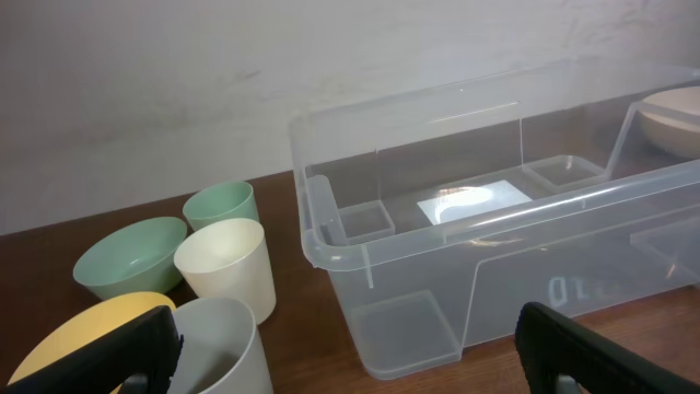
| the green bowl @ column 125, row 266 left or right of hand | left |
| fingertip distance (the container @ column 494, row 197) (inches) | 15.4 |
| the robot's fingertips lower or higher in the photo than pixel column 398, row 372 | higher |
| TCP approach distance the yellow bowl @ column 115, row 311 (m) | 0.167 |
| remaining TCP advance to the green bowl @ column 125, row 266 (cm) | 28.0 |
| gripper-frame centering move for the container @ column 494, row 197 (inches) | 7.0 to the right and 4.8 down |
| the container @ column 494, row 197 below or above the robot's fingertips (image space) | above |
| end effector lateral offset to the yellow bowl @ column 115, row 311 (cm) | 21.1 to the left |
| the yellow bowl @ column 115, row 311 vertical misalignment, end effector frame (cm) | 15.8 down |
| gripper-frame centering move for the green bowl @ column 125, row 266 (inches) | 10.9 to the left and 7.6 down |
